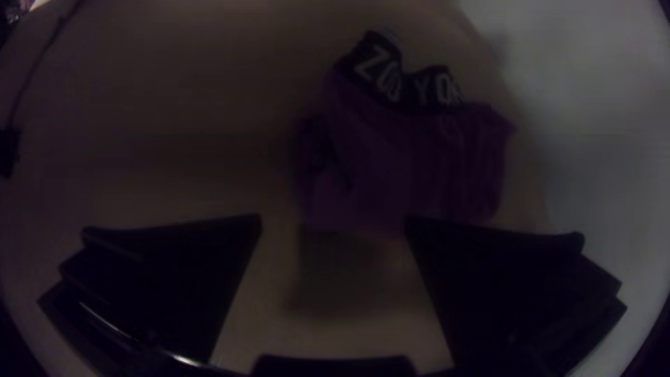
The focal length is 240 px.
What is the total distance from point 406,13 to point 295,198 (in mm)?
356

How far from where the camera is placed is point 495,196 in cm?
18.9

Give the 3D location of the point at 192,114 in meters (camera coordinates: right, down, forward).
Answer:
(-0.099, -0.031, 0.143)

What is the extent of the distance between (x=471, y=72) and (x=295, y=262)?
1.304 ft

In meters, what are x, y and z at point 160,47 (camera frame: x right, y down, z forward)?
(-0.150, -0.096, 0.147)

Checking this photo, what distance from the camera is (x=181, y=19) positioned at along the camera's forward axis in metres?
0.163

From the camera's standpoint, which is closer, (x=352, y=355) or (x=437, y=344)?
(x=352, y=355)

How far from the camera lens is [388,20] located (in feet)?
0.964

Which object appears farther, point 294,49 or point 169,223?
point 294,49

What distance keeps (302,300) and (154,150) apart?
13.5 centimetres

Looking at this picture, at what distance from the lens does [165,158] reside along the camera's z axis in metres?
0.126

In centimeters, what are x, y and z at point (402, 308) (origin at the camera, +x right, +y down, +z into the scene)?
(5.1, 11.3, 15.2)

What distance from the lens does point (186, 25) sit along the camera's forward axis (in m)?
0.164

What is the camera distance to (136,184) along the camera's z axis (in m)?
0.112

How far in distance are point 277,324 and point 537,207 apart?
427 millimetres

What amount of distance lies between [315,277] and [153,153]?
0.434 feet

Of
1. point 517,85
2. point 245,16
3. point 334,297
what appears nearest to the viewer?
point 334,297

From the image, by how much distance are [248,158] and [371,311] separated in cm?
13.5

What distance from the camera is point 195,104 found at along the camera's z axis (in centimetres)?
14.6

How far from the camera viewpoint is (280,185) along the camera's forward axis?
0.152 meters

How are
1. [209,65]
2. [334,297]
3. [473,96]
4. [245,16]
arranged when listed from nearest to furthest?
[334,297] → [209,65] → [245,16] → [473,96]

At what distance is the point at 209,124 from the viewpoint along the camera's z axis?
14.6cm

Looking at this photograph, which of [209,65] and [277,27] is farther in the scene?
[277,27]
